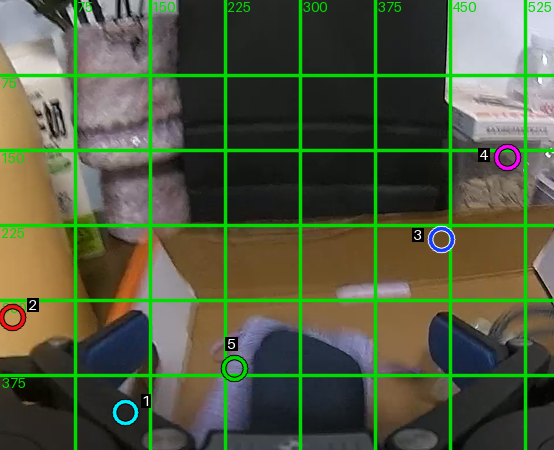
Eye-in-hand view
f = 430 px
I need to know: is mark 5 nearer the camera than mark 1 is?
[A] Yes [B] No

[B] No

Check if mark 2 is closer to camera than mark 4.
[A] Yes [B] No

[A] Yes

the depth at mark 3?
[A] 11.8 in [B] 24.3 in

[A] 11.8 in

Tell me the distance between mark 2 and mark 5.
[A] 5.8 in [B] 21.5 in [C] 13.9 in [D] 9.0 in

[A] 5.8 in

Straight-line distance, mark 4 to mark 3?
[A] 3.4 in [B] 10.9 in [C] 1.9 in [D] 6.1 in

[D] 6.1 in

